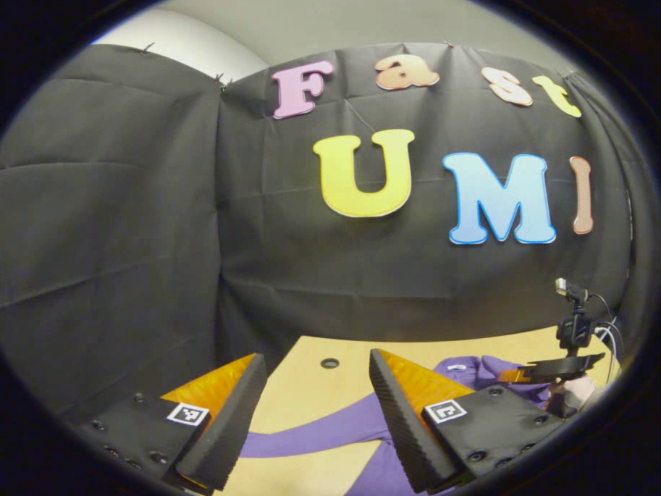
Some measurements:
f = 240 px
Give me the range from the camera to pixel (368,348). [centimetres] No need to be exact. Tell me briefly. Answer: Depth: 73 centimeters.
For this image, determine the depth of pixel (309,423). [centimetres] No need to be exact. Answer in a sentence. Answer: Pixel (309,423) sits about 39 centimeters away.
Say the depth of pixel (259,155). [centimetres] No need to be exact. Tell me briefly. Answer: 100 centimeters, roughly.
